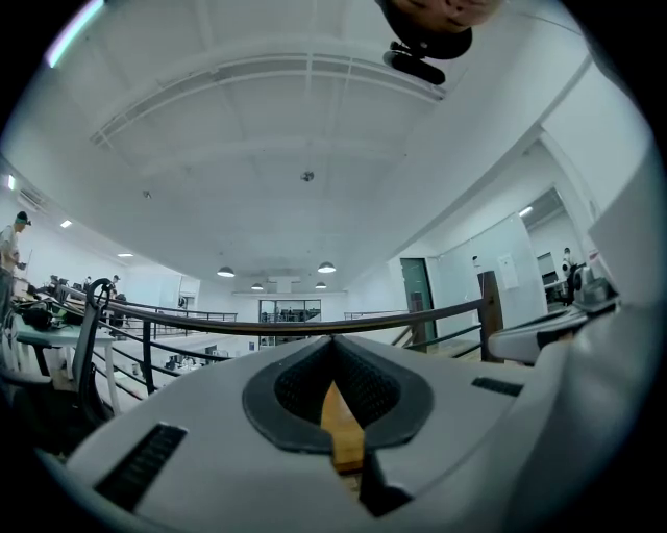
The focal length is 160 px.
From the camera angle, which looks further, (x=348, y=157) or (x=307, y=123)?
(x=348, y=157)

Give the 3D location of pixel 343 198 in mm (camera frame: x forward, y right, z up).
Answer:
(3196, 211, 1387)

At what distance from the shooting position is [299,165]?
2.38 metres

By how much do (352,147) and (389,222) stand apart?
61.91 inches

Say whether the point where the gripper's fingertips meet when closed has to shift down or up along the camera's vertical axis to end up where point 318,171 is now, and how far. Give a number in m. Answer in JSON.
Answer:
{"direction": "up", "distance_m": 1.679}

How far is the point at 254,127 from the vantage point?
166.2cm

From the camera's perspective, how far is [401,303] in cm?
341.2

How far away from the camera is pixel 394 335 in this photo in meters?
2.31

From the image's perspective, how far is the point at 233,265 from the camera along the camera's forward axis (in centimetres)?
532.4

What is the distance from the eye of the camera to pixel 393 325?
90.3cm

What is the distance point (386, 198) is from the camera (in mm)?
3040

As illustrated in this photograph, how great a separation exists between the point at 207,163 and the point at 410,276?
4865 millimetres

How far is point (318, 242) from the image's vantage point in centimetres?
459.7

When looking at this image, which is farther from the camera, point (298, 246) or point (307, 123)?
point (298, 246)

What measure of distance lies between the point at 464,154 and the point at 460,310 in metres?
1.73

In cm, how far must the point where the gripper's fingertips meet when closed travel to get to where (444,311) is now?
120.0

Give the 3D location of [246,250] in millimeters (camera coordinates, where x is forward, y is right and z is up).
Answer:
(4597, -2755, 408)

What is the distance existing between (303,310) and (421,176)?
20.896 ft

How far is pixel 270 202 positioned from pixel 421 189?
9.393 feet

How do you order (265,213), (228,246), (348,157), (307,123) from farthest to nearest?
(228,246) > (265,213) > (348,157) > (307,123)

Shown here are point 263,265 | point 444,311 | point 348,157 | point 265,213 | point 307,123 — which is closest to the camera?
point 444,311

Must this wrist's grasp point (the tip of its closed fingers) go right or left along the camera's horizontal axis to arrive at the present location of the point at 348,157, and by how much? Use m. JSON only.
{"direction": "right", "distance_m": 0.242}

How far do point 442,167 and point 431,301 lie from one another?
3.15 meters

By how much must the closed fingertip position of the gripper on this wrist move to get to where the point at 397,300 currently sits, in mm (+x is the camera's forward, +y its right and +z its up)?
(3317, 1473, -808)

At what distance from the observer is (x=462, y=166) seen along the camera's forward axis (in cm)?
133.5

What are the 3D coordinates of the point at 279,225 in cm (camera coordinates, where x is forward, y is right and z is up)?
(380.1, -135.8, 96.1)

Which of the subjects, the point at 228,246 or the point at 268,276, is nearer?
the point at 228,246
